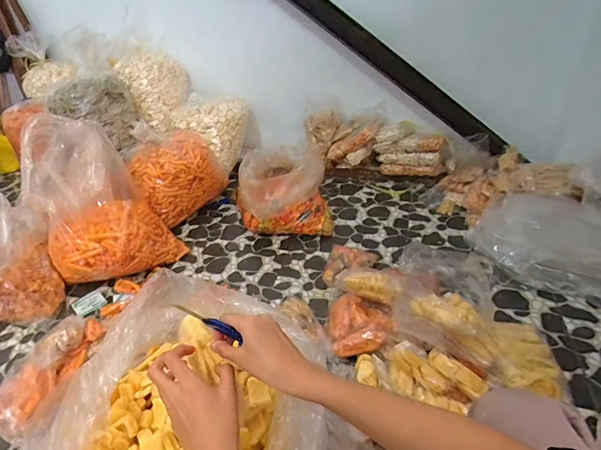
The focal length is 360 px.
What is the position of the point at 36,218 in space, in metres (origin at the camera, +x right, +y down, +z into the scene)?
(-0.850, -0.020, 1.090)

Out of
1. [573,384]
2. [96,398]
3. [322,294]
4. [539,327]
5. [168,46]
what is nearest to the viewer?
[96,398]

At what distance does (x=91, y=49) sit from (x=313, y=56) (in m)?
0.937

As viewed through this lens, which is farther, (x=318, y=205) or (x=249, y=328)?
(x=318, y=205)

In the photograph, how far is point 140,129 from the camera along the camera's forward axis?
1238 mm

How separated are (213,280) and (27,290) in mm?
578

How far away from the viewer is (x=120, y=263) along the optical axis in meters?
1.107

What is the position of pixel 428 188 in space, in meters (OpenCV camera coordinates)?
(0.488, -0.140, 1.460)

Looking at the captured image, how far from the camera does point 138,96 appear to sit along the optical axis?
156.9cm

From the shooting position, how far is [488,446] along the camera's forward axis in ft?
1.035

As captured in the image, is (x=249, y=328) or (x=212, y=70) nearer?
(x=249, y=328)

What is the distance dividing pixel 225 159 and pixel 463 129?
98.6 centimetres

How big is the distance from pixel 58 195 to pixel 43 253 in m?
0.217

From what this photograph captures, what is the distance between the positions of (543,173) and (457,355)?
0.691 meters

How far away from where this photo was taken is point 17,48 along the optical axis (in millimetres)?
1716

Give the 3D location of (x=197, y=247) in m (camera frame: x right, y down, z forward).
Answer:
(-0.388, 0.084, 1.321)

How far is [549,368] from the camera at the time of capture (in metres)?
0.817

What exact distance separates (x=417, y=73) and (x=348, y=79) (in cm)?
27.4

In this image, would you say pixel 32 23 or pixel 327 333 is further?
pixel 32 23

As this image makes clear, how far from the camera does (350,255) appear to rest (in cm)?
114.4

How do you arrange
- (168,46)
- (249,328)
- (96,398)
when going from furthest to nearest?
(168,46) → (96,398) → (249,328)

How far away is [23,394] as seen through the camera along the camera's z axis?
0.766 metres

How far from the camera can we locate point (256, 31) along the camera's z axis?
5.162 feet
